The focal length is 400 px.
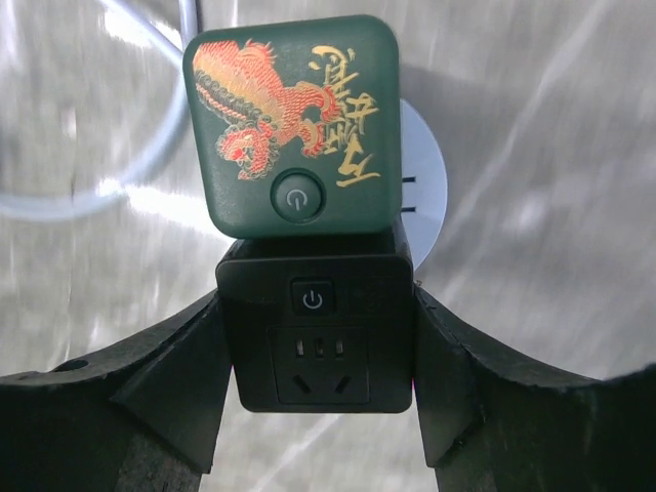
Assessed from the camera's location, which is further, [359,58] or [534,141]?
[534,141]

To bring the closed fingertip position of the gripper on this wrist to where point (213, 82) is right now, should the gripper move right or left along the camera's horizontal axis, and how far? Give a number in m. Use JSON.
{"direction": "left", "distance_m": 0.023}

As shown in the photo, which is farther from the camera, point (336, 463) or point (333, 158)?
point (336, 463)

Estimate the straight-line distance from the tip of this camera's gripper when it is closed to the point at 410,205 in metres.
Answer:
0.074

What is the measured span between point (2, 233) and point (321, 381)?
219 mm

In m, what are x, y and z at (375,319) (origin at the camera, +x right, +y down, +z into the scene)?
(0.011, 0.021, 0.114)

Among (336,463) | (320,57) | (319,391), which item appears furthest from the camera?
(336,463)

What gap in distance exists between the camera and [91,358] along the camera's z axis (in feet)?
0.274

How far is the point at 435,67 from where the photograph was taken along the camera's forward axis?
0.579 feet

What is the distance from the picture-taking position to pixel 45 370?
0.258 metres

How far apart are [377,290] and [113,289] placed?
186 mm

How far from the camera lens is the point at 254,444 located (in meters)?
0.259

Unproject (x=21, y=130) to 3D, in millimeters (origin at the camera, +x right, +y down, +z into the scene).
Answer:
(-164, -59, 207)

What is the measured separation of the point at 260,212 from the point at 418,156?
0.355 feet

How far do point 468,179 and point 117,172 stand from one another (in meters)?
0.178

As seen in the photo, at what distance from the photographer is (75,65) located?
0.633ft

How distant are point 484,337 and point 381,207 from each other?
40mm

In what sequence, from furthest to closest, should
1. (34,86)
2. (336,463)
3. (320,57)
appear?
1. (336,463)
2. (34,86)
3. (320,57)

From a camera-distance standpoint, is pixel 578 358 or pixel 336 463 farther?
pixel 336 463

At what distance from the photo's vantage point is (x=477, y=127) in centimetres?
18.3

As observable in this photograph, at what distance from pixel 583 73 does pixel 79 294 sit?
285mm

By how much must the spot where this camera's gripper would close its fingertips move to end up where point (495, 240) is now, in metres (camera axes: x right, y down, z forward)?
(0.084, -0.020, 0.049)

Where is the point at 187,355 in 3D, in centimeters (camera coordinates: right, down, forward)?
(-3.6, 2.7, 9.8)

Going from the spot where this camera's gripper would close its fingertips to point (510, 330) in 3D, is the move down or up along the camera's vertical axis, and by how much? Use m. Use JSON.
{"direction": "down", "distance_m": 0.027}

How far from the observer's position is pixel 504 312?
0.690 feet

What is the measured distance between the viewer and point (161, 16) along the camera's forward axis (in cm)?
18.2

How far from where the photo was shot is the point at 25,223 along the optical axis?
0.736ft
